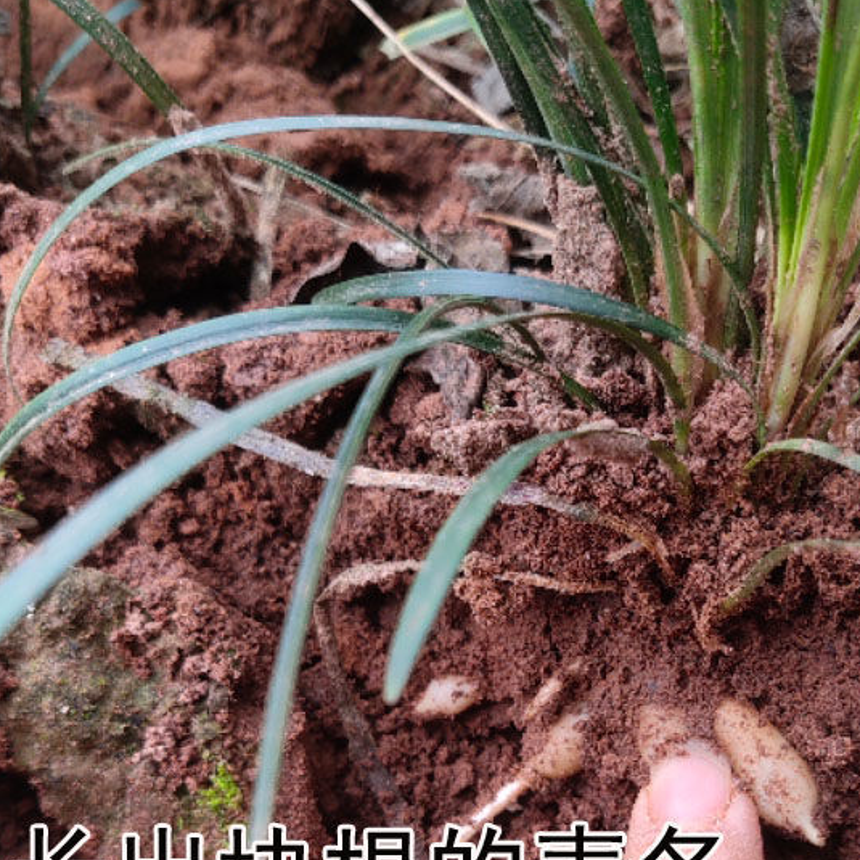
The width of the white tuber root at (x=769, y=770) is 1cm.
